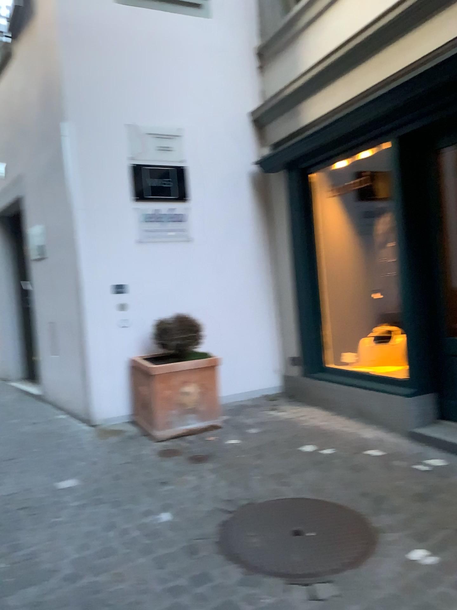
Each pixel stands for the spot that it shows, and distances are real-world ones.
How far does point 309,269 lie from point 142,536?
111 inches

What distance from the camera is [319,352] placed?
4590 mm

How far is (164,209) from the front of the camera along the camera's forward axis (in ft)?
14.8

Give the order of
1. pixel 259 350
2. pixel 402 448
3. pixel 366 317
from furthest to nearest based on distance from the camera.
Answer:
pixel 259 350, pixel 366 317, pixel 402 448

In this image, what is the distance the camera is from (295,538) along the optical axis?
2.30 m

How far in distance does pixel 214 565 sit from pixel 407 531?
87 cm

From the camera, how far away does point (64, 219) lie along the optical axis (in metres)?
4.06

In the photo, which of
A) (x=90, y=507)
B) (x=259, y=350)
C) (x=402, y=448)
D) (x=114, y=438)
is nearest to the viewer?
(x=90, y=507)

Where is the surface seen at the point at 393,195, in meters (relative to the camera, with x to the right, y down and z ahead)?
(1.15, -0.72, 3.54)

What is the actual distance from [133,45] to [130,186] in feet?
3.91

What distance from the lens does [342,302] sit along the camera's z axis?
4406mm

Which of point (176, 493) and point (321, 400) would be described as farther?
point (321, 400)

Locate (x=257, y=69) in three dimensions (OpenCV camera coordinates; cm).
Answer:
(28, -216, 478)

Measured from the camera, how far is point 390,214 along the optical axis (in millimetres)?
3551

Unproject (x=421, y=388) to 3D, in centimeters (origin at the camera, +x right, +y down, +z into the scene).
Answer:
(138, 64, 361)

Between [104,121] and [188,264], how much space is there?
1.38 meters

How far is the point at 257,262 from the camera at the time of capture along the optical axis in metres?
4.74

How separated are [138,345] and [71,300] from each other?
686 mm

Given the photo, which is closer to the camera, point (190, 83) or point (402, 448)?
point (402, 448)

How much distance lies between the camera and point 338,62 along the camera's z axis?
364 centimetres

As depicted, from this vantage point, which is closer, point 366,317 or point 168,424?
point 168,424

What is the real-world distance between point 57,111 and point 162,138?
34.4 inches

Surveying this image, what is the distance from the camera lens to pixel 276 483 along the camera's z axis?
113 inches
